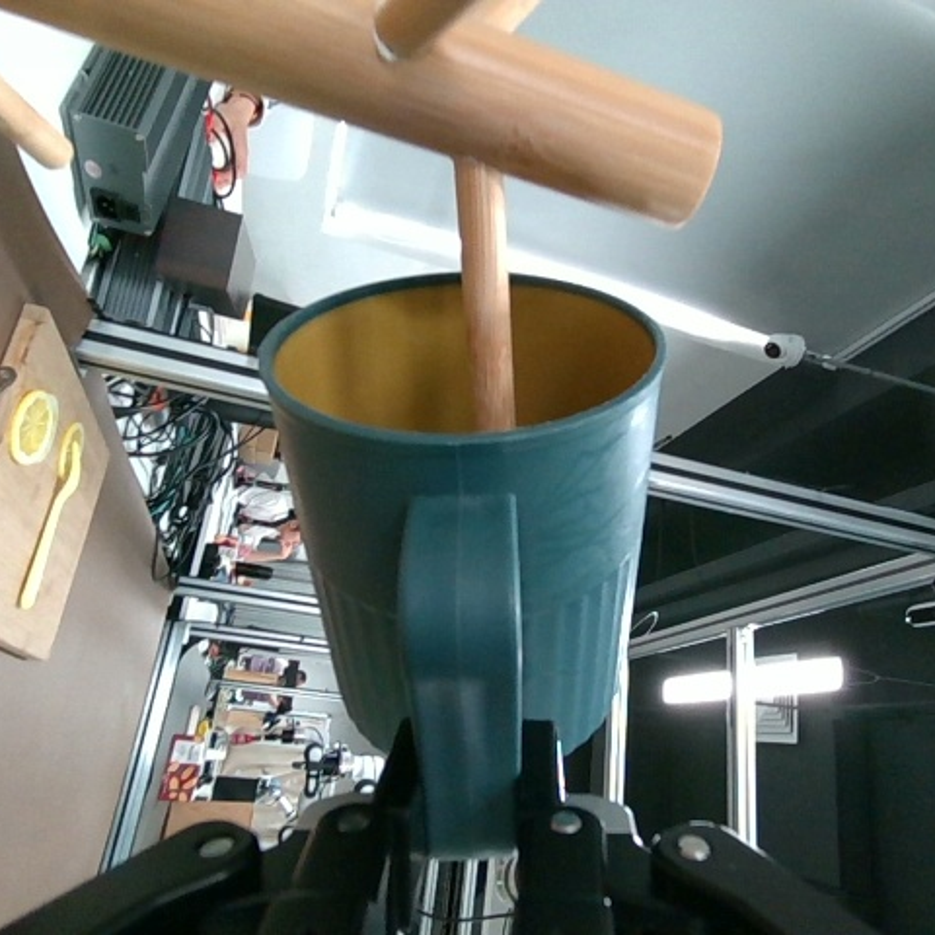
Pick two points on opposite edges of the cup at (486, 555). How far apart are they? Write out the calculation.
True span ≈ 6.4 cm
Endpoints: (321, 597), (642, 517)
Span in pixels = √((642 - 321)² + (597 - 517)²) = 331 px
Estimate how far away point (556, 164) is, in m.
0.143
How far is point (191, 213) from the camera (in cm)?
75.2
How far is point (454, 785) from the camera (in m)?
0.128
